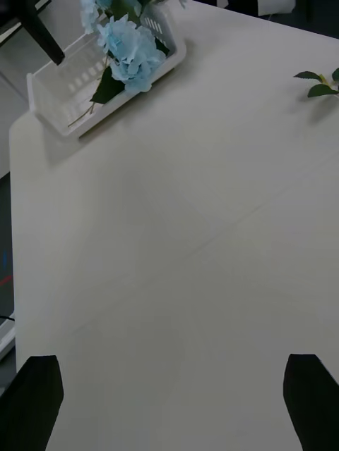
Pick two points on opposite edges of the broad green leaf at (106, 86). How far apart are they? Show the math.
Physical span ≈ 4.6 cm
Opposite edges: (100, 83), (119, 93)
Span in the image = sqrt((119 - 100)^2 + (93 - 83)^2) = 21 px
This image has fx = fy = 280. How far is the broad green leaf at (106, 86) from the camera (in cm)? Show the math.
Depth = focal length * physical span / span in the image = 280 * 4.6 / 21 = 61.3 cm
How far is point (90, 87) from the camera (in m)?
0.808
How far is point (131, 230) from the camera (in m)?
0.452
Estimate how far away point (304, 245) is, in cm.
31.9
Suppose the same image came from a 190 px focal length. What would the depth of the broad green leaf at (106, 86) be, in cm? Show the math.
Depth = focal length * physical span / span in the image = 190 * 4.6 / 21 = 41.6 cm
